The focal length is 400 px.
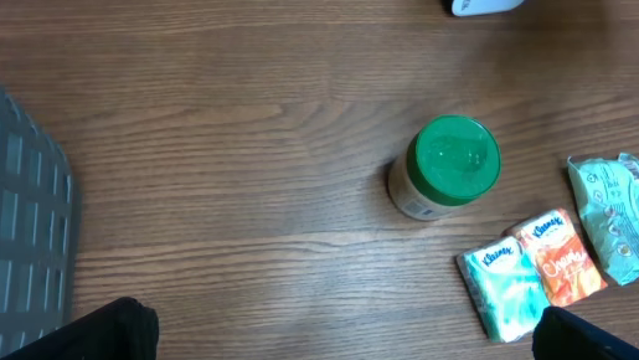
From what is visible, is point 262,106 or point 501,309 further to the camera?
point 262,106

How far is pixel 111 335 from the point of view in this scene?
83mm

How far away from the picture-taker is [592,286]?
12.58 inches

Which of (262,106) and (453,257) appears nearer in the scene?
(453,257)

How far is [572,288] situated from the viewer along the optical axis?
319mm

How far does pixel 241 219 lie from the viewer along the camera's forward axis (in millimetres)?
347

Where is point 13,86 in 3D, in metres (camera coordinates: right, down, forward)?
(-0.268, -0.082, 0.366)

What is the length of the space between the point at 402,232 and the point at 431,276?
0.146 feet

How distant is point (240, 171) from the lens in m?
0.358

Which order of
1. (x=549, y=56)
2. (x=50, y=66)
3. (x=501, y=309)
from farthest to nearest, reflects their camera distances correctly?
(x=549, y=56)
(x=50, y=66)
(x=501, y=309)

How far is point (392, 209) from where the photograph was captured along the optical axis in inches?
14.10

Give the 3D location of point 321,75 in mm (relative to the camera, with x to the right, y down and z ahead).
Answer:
(3, -102, 392)

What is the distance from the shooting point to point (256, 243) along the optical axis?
342 millimetres

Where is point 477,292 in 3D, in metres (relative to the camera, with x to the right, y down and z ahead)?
(0.130, 0.092, 0.323)

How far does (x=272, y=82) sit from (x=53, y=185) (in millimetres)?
195

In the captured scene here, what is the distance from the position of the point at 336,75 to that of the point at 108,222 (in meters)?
0.240

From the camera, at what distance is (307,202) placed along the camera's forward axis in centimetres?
35.5

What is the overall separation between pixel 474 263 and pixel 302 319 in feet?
0.485

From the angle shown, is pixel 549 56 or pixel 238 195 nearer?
pixel 238 195

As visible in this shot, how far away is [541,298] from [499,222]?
0.243 ft

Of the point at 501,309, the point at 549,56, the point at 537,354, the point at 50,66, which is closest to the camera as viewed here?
the point at 537,354

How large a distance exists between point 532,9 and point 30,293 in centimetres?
52.2

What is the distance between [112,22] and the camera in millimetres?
392
